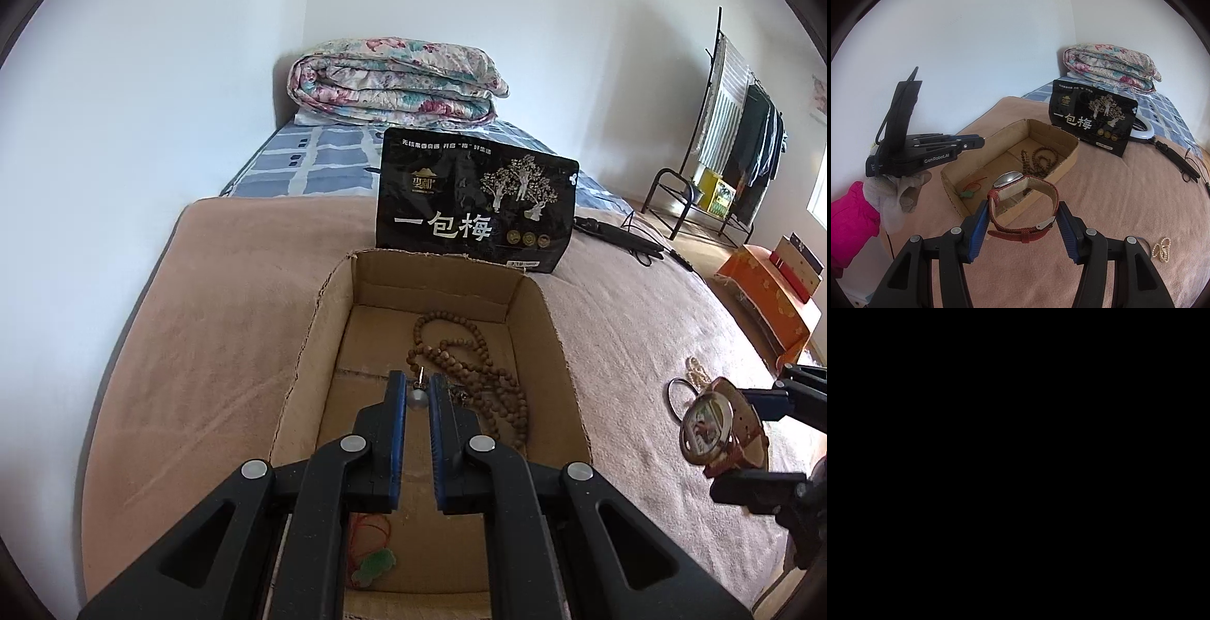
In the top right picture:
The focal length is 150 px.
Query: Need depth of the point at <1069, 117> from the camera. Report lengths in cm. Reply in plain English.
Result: The distance from the camera to the point at <1069, 117> is 36.3 cm.
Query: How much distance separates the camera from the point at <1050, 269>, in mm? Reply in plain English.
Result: The point at <1050, 269> has a depth from the camera of 180 mm.
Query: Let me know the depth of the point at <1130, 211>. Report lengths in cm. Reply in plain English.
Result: The estimated depth of the point at <1130, 211> from the camera is 21.5 cm.
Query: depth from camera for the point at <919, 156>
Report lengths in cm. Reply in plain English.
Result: From the viewpoint of this photo, the point at <919, 156> is 12.4 cm away.
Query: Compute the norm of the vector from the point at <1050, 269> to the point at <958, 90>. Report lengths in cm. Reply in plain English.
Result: The point at <1050, 269> and the point at <958, 90> are 56.0 cm apart.
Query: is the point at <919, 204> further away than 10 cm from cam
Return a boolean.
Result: True
